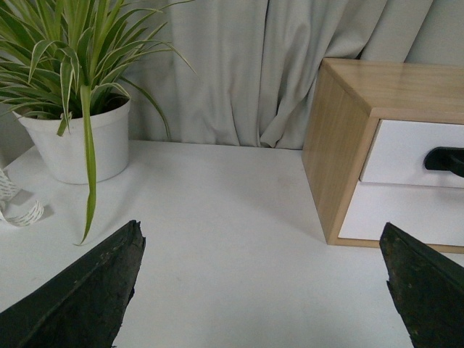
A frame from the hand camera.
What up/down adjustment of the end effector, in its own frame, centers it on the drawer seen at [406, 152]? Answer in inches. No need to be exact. The TCP, moving up or down in the end effector's frame to center on the drawer seen at [406, 152], needs to go 3 in down.
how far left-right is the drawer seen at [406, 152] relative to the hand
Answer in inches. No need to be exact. I'd say 7 in to the right.
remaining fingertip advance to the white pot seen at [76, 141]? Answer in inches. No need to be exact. 13 in or so.
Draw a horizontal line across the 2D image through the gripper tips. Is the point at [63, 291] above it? No.
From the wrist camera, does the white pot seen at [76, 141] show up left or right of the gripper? The white pot seen at [76, 141]? left.
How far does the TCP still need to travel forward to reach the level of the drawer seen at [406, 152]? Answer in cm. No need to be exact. About 22 cm, forward only.
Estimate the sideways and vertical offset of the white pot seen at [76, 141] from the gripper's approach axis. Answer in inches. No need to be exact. Shift 10 in to the left and 4 in down.
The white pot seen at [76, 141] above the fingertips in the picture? Yes.
